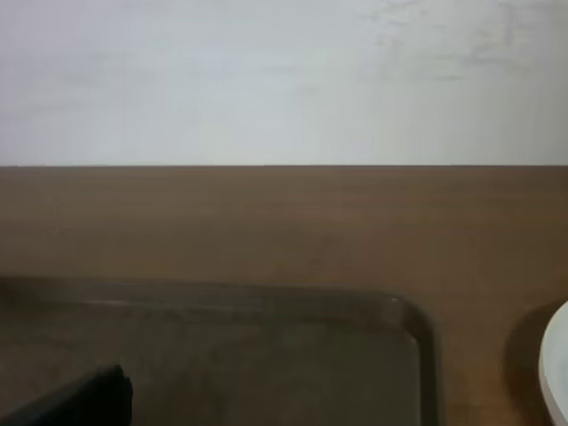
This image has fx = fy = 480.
Identify the one closer to the camera: point x=275, y=230 or point x=243, y=349.
The closer one is point x=243, y=349.
Identify the one closer to the camera: point x=100, y=172 or point x=431, y=384.
The closer one is point x=431, y=384.
Identify the one closer to the camera: point x=328, y=31 or point x=68, y=172.
The closer one is point x=328, y=31.
